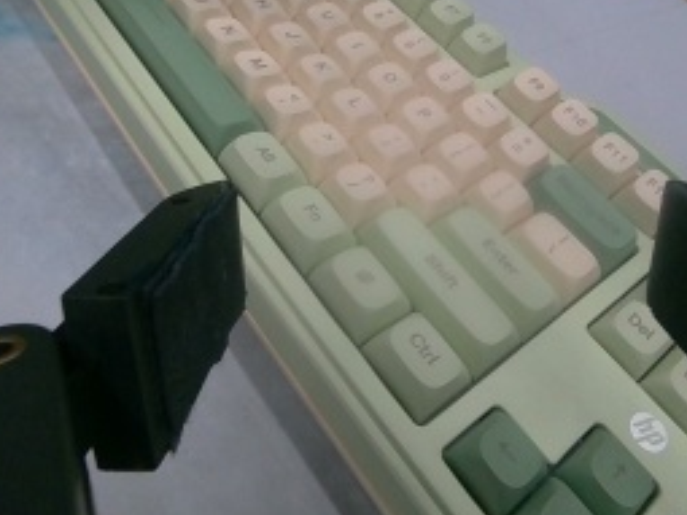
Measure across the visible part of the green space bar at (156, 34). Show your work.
Real size ~ 1.8 cm
Opposite edges: (135, 52), (177, 19)
Apparent size = sqrt((177 - 135)**2 + (52 - 19)**2) = 53 px
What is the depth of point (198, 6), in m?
0.20
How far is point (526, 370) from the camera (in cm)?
15.0
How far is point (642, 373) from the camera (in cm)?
15.6
